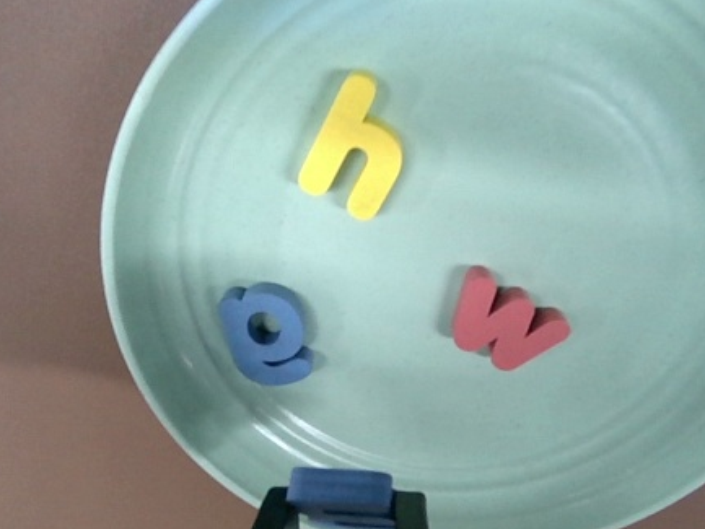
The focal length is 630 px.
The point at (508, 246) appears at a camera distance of 18.3cm.
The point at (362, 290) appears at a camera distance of 19.1cm.
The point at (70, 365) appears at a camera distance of 21.4cm.
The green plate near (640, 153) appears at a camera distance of 16.9cm.
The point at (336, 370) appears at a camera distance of 20.4cm.
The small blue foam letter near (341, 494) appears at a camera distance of 13.9cm.
